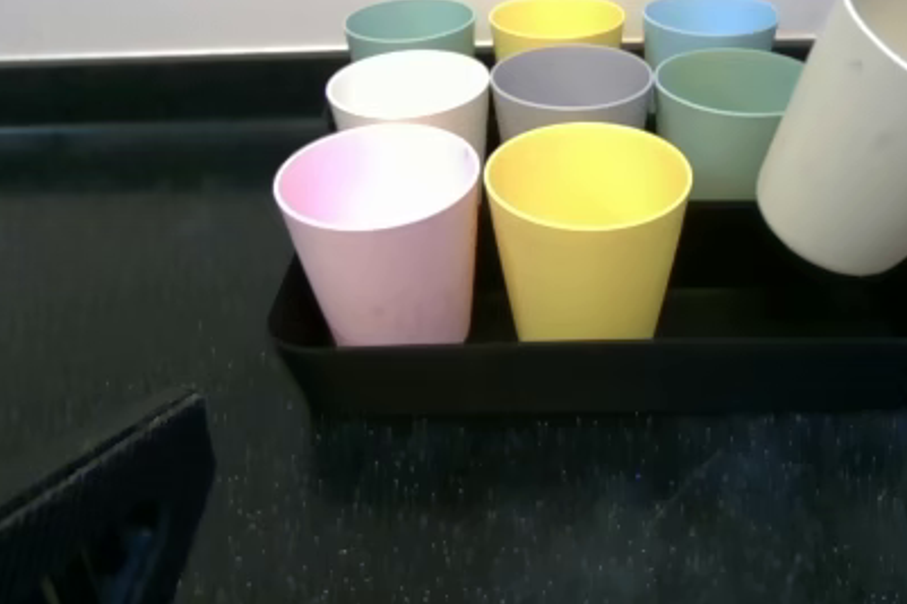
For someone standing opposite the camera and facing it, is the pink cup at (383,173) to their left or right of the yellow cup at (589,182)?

right

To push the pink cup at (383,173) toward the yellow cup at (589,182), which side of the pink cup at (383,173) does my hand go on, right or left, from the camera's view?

left

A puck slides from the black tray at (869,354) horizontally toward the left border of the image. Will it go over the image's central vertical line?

yes

